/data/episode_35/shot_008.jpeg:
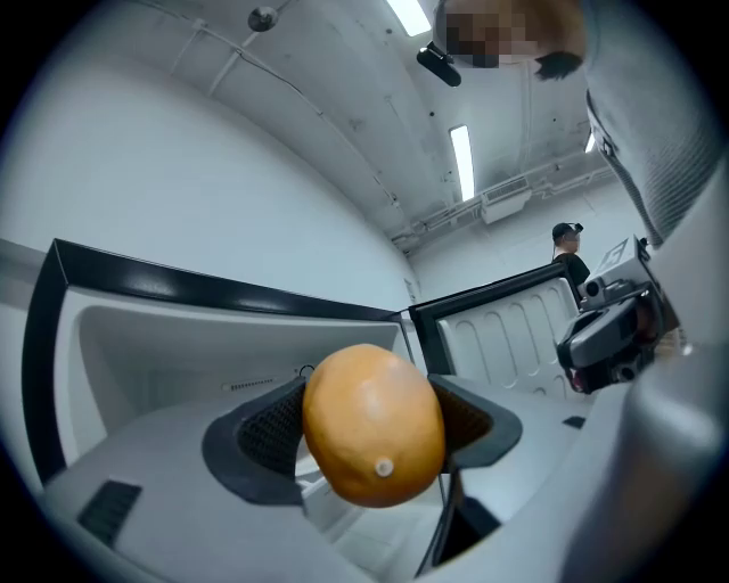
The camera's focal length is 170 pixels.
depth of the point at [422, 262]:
3.7 meters
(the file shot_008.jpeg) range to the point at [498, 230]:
3.0 meters
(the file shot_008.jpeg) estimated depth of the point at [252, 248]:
0.9 meters
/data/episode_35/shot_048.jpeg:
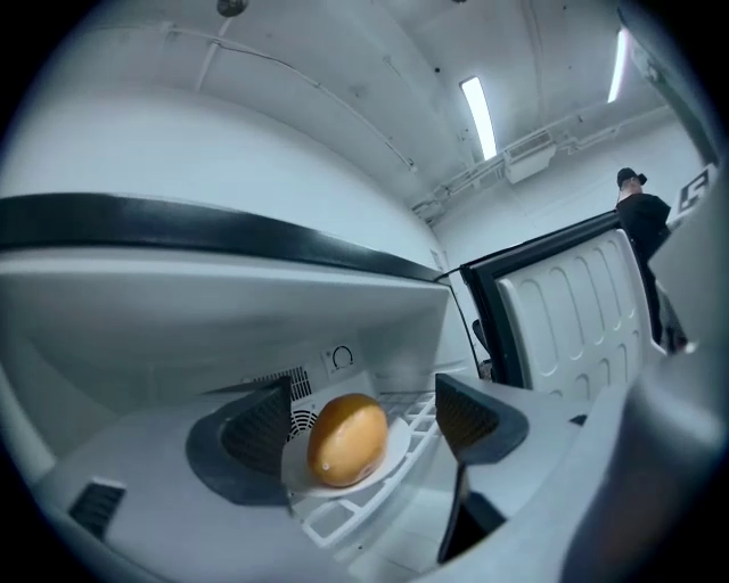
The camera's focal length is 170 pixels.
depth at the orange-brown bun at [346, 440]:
0.1 meters
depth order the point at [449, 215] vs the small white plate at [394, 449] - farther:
The point at [449, 215]
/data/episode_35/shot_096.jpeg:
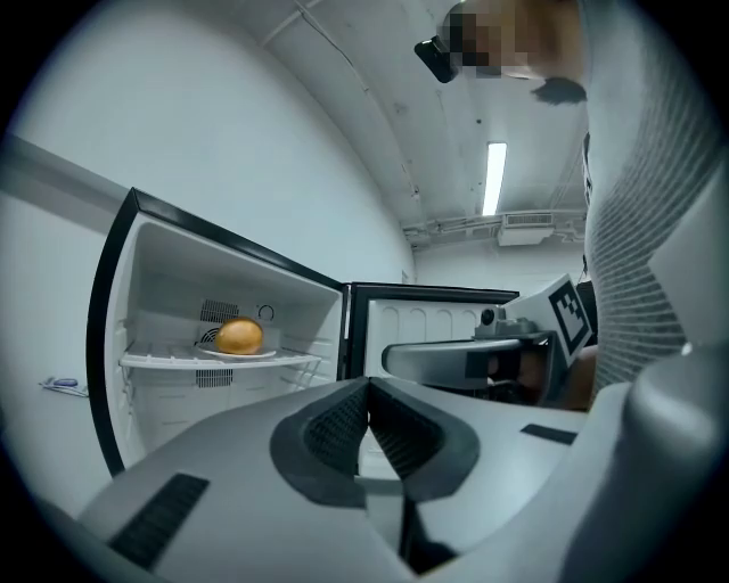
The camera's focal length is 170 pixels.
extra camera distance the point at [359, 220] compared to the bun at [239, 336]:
1.7 meters
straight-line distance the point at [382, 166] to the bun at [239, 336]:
2.7 meters
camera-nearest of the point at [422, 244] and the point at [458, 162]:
The point at [458, 162]
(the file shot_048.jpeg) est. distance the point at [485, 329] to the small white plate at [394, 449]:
0.2 meters
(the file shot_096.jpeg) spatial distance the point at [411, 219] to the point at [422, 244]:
0.8 meters
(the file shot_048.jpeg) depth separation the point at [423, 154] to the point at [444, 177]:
0.4 meters
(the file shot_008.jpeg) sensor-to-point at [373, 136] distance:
1.7 meters
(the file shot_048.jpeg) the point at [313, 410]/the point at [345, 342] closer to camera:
The point at [313, 410]
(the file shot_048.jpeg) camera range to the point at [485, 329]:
0.2 meters
